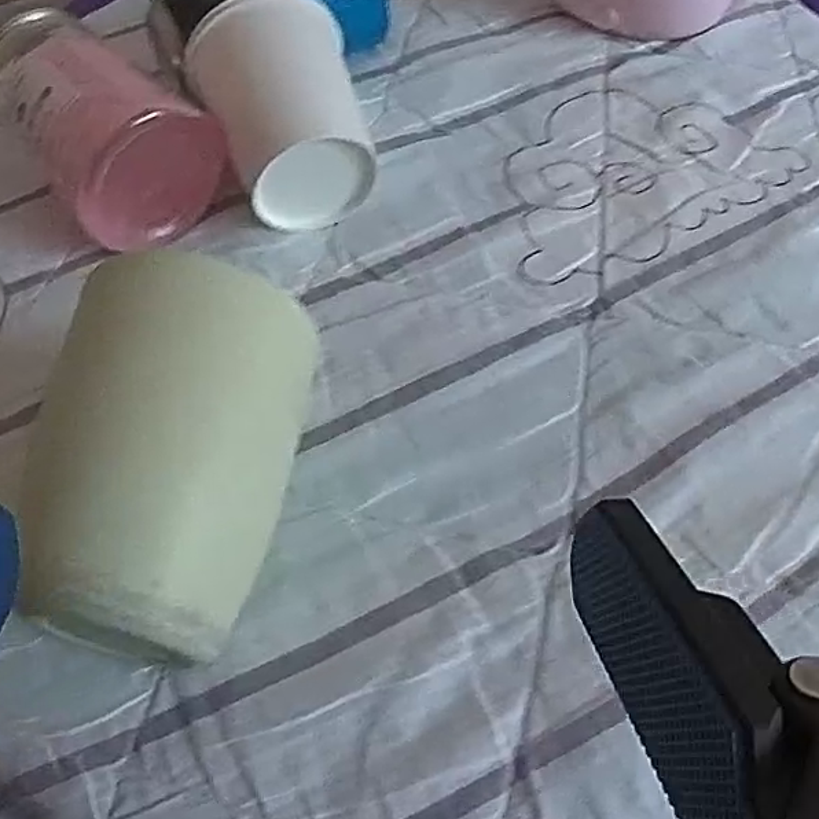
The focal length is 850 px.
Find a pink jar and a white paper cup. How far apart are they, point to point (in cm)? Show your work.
Pink jar: pixel (135, 157), depth ~ 32.4 cm
White paper cup: pixel (264, 57), depth ~ 34.3 cm
Offset in the image plane ~ 6.7 cm
Depth offset = 34.3 - 32.4 = 1.9 cm
Total distance = sqrt(offset in the image plane**2 + depth offset**2) = sqrt(6.7**2 + 1.9**2) = 7.0 cm
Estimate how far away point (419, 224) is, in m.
0.342
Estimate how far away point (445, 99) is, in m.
0.400
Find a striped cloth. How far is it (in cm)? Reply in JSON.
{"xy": [715, 281], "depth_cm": 29.6}
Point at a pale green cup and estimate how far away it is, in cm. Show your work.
Location: (172, 417)
Edge pixels: (41, 415), (284, 494)
Size in the image = sqrt((284 - 41)**2 + (494 - 415)**2) = 256 px
Physical size ~ 7.0 cm
Depth = focal length * physical size / size in the image = 850 * 7.0 / 256 = 23.2 cm
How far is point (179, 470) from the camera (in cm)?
21.0
